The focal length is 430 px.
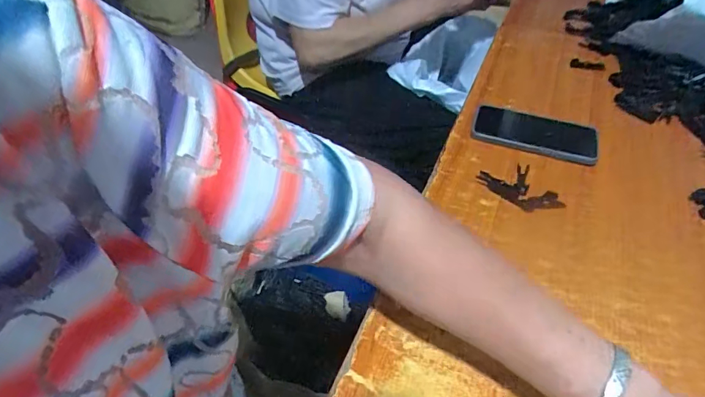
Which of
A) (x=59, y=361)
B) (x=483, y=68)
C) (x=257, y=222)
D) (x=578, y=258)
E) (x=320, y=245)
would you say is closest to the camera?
(x=59, y=361)

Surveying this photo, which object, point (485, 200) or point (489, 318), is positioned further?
point (485, 200)

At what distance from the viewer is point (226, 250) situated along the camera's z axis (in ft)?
0.79

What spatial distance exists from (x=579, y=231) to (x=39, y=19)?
520 mm

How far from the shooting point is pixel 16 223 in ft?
0.54

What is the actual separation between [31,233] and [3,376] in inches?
2.44

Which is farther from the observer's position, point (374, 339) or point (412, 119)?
point (412, 119)

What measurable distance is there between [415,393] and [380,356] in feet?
0.14

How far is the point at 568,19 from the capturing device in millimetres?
916

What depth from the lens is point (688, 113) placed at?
680mm

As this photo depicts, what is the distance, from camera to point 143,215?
20.4cm

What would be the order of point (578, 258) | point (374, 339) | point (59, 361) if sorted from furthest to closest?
point (578, 258) > point (374, 339) > point (59, 361)

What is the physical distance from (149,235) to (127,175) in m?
0.03

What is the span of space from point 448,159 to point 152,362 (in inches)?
17.08

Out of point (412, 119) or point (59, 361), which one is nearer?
point (59, 361)

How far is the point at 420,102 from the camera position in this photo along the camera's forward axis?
2.943ft

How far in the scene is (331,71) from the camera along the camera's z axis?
2.810 ft

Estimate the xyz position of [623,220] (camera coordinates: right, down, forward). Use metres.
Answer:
(0.337, 0.027, 0.540)

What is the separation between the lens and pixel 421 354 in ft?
1.27

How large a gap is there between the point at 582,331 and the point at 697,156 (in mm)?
490

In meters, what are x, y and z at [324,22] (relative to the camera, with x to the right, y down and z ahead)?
(-0.049, -0.312, 0.771)

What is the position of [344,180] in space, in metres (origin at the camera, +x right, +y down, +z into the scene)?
(-0.005, -0.012, 0.277)

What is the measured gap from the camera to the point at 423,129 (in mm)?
932
